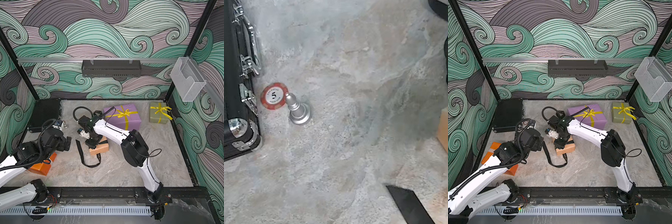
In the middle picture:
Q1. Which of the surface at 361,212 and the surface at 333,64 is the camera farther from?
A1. The surface at 333,64.

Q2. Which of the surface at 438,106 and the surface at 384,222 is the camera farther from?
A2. The surface at 438,106.

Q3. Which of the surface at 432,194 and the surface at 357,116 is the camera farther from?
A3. The surface at 357,116.

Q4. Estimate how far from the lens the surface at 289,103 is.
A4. Around 0.355 meters.

